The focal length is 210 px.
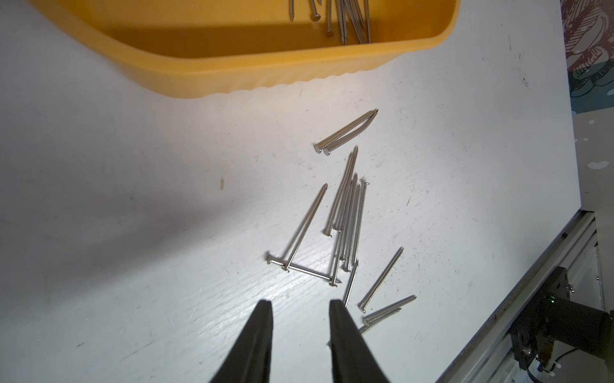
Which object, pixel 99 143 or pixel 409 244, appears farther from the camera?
pixel 409 244

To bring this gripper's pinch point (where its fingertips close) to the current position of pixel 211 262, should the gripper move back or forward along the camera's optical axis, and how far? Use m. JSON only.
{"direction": "forward", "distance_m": 0.052}

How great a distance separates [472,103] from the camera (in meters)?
0.28

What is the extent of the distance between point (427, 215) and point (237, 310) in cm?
21.5

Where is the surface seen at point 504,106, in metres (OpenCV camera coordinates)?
(0.298, -0.112, 0.319)

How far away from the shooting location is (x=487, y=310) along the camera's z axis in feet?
1.00

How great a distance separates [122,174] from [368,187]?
186 millimetres

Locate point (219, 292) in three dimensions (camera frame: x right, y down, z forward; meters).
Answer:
(-0.059, 0.068, 0.149)

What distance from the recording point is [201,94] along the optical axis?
137 millimetres

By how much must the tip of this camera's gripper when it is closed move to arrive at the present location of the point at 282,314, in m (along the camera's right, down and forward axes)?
(-0.017, 0.044, 0.074)

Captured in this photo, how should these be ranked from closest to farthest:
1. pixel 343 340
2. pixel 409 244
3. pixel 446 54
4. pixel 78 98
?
pixel 343 340
pixel 78 98
pixel 409 244
pixel 446 54

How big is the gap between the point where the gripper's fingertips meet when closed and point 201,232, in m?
0.09

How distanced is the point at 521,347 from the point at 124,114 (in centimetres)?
54.7

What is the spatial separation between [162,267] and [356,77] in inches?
8.19

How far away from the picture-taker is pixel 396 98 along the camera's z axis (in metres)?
0.22

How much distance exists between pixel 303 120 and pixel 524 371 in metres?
0.50

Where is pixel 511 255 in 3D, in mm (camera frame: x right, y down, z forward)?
(322, 100, 333)

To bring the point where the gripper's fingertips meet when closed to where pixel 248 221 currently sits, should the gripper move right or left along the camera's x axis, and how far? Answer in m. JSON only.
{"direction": "left", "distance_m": 0.040}

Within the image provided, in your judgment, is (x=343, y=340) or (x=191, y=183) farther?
(x=191, y=183)

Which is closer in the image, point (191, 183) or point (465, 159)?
point (191, 183)

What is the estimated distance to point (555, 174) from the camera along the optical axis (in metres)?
0.40

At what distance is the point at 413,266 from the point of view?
0.23 meters

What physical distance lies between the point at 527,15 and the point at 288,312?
54.4 centimetres

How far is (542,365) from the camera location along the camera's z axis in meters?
0.33

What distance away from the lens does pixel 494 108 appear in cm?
30.7

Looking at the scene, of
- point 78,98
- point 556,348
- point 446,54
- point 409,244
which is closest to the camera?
point 78,98

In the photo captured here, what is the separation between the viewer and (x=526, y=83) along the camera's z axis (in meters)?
0.35
